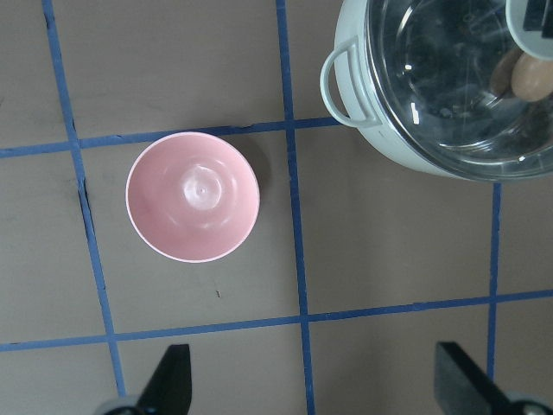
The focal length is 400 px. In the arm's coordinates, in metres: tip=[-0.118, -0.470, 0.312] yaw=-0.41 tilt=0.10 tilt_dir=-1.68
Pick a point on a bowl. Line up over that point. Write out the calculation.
Bowl: pixel (193, 192)
Going straight down, the gripper lands at: (281, 203)
Error right in the image ~ -0.099 m
Error up in the image ~ 0.017 m
Image right, in the arm's axes = (cos(yaw), sin(yaw)) = (cos(-0.41), sin(-0.41)) = (0.917, -0.399)
Image up, in the arm's axes = (-sin(yaw), cos(yaw)) = (0.399, 0.917)
Move = error right * image right + error up * image up = -0.099 * (0.917, -0.399) + 0.017 * (0.399, 0.917) = (-0.084, 0.055) m
New position = tip + move = (-0.118, -0.470) + (-0.084, 0.055) = (-0.202, -0.415) m
Distance to move = sqrt((-0.084)**2 + 0.055**2) = 0.100 m
Lined up already (within 0.02 m)? 0.100 >= 0.02, so no
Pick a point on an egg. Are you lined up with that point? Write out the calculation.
Egg: pixel (532, 73)
Going straight down, the gripper lands at: (281, 203)
Error right in the image ~ 0.237 m
Error up in the image ~ 0.135 m
Image right, in the arm's axes = (cos(yaw), sin(yaw)) = (cos(-0.41), sin(-0.41)) = (0.917, -0.399)
Image up, in the arm's axes = (-sin(yaw), cos(yaw)) = (0.399, 0.917)
Move = error right * image right + error up * image up = 0.237 * (0.917, -0.399) + 0.135 * (0.399, 0.917) = (0.271, 0.029) m
New position = tip + move = (-0.118, -0.470) + (0.271, 0.029) = (0.153, -0.441) m
Distance to move = sqrt(0.271**2 + 0.029**2) = 0.273 m
Lined up (within 0.02 m)? 0.273 >= 0.02, so no
